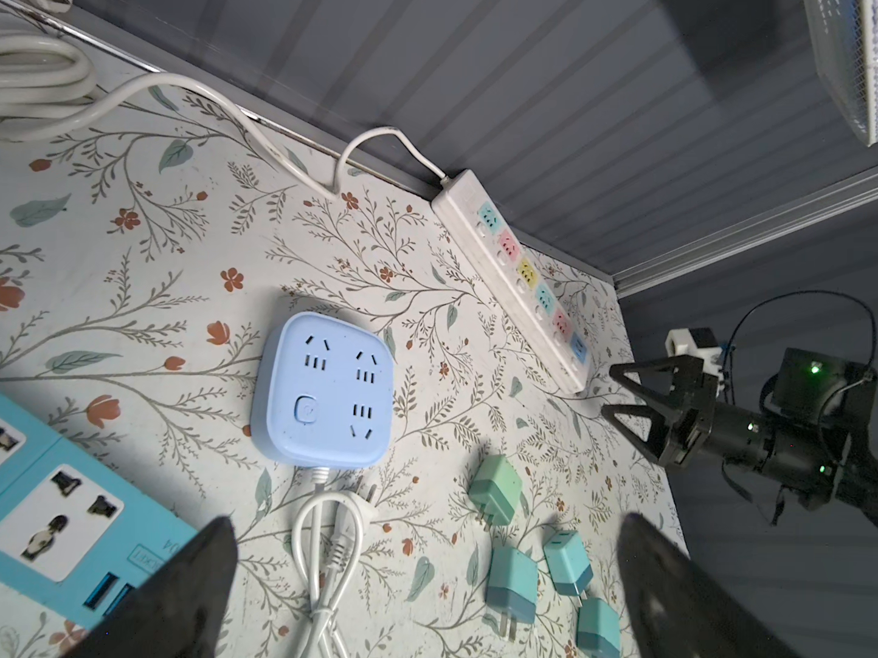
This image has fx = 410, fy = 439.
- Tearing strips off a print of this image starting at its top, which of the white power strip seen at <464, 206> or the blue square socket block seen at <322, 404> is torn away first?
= the white power strip
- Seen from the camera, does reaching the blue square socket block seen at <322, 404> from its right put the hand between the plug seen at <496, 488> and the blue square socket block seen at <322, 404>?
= yes
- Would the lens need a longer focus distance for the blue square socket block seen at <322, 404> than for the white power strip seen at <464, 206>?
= no
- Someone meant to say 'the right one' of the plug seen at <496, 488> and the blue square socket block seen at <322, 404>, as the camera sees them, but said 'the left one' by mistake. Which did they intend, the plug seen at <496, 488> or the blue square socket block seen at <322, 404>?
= the plug
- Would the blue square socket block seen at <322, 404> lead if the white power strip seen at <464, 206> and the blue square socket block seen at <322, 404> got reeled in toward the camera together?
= yes
